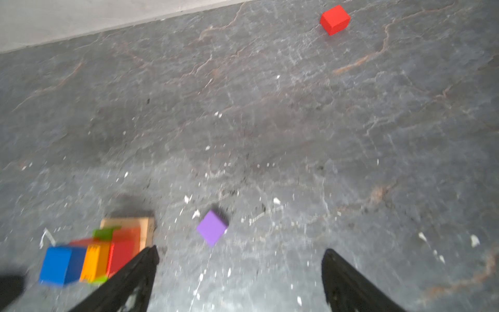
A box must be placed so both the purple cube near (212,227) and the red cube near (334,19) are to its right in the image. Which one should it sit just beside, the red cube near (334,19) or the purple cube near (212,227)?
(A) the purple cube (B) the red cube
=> (A) the purple cube
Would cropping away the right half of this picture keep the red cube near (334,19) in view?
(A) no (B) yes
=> (A) no
